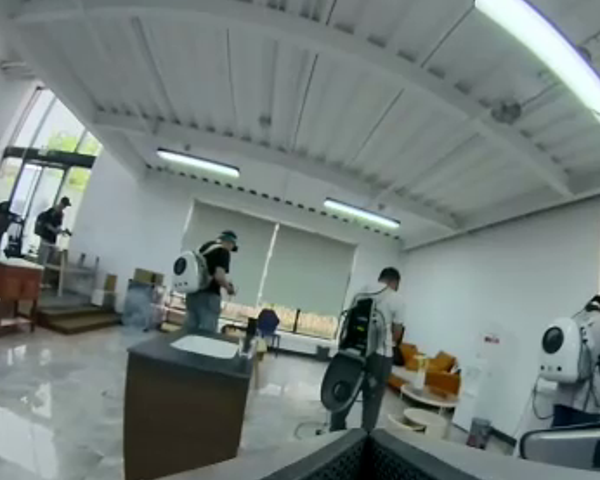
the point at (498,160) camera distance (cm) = 225.5
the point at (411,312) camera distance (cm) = 445.0
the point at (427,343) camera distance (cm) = 372.6
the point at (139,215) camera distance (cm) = 479.0
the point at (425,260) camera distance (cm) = 456.0
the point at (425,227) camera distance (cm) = 442.7
